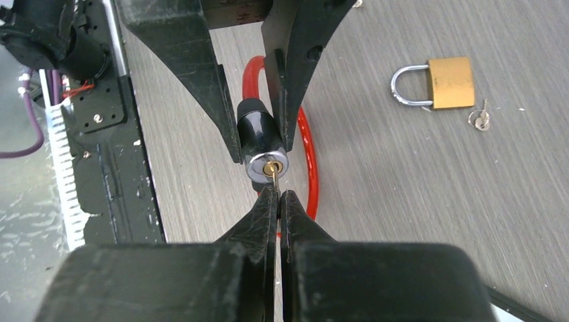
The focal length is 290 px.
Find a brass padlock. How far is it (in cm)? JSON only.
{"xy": [449, 70], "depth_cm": 36.6}
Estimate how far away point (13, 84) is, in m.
0.42
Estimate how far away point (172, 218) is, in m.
0.38
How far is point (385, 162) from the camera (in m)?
0.37
